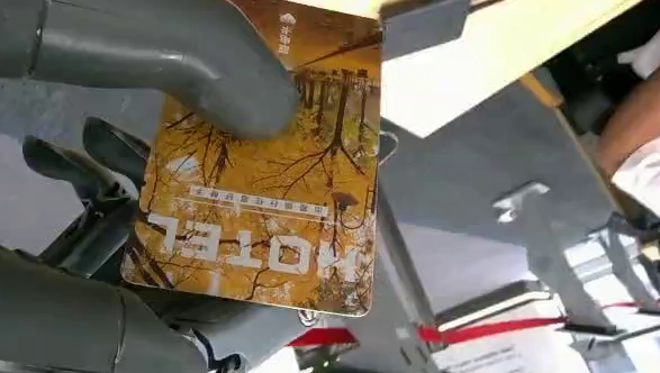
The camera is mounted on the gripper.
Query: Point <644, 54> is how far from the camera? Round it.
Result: 29 inches.
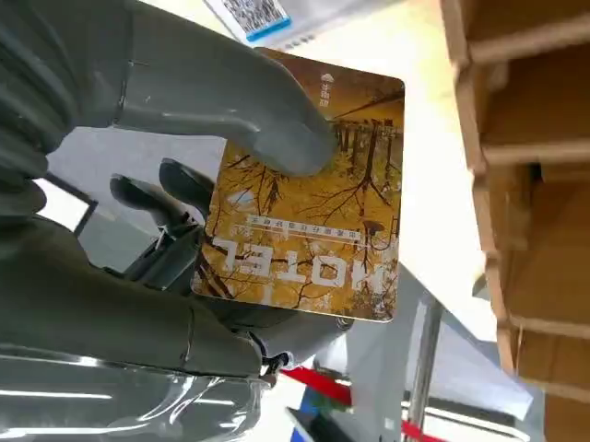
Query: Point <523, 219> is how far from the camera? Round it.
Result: 5 inches.
